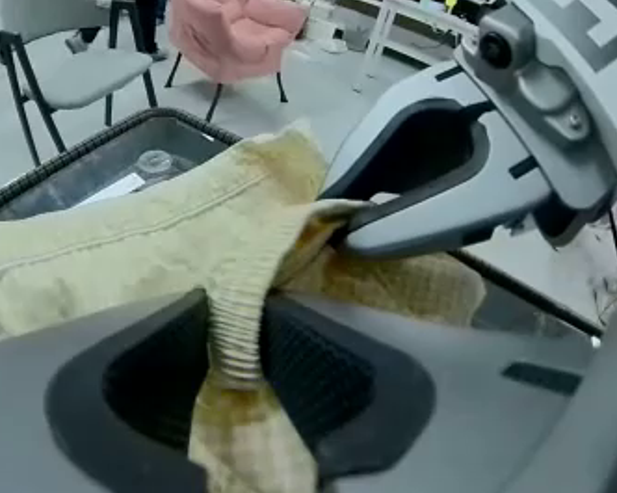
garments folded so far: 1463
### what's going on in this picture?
two robot grippers are holding a stained, pale yellowish piece of fabric over a dark bin, with chairs in the room behind.

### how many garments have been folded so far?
1463 garments

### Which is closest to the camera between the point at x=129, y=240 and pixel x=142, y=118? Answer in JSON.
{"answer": "point at x=129, y=240"}

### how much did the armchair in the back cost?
can't tell from the photo

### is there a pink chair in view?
yes, there is

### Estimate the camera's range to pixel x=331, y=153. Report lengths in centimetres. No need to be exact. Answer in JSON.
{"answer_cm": 148}

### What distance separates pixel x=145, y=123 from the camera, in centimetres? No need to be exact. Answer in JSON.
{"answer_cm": 24}

